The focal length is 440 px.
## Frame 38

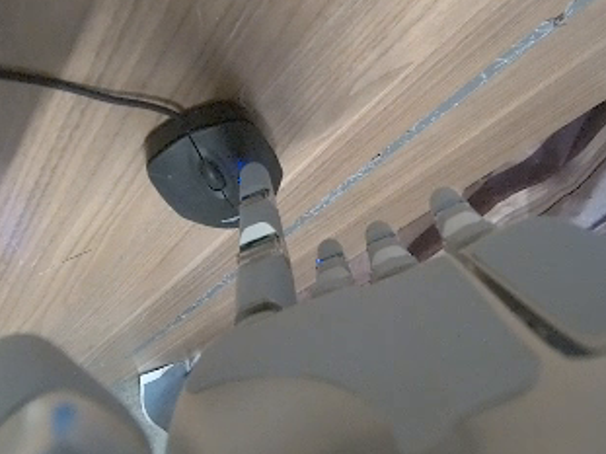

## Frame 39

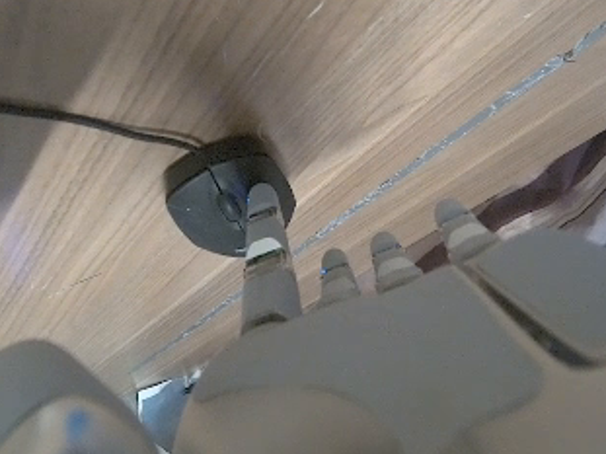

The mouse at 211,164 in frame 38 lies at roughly twenty centimetres from the camera.
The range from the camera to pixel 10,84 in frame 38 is fourteen centimetres.
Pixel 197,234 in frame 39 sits twenty-two centimetres from the camera.
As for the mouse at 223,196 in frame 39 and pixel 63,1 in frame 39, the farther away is the mouse at 223,196 in frame 39.
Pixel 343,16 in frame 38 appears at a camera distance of eighteen centimetres.
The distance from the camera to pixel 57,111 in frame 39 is fourteen centimetres.
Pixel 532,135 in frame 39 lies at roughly thirty-eight centimetres from the camera.
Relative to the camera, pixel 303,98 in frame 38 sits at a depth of twenty-two centimetres.
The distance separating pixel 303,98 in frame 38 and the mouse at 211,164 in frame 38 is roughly six centimetres.
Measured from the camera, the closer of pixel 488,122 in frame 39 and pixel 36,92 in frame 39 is pixel 36,92 in frame 39.
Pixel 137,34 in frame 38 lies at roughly fourteen centimetres from the camera.
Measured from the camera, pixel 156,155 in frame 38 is nineteen centimetres away.
